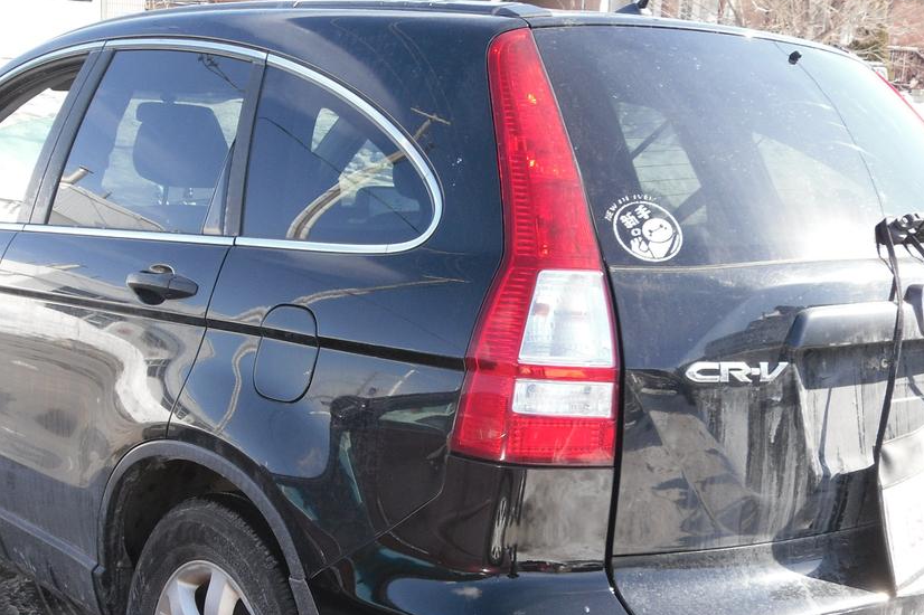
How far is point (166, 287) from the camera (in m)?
2.666
